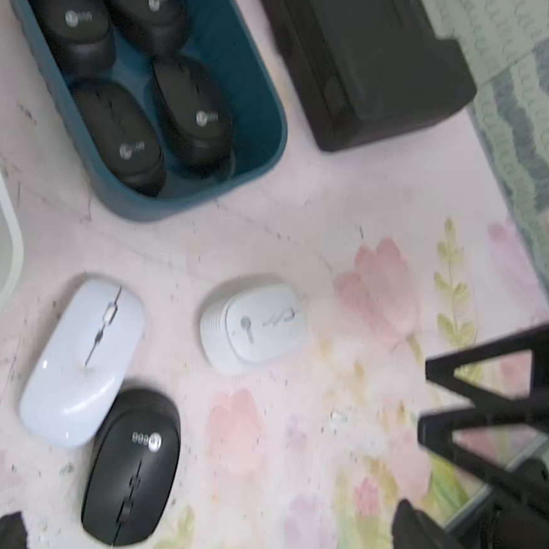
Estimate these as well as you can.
[request] How wide does the black mouse at pixel (138, 440) measure, in centimeters?
[reply] Approximately 5.6 cm
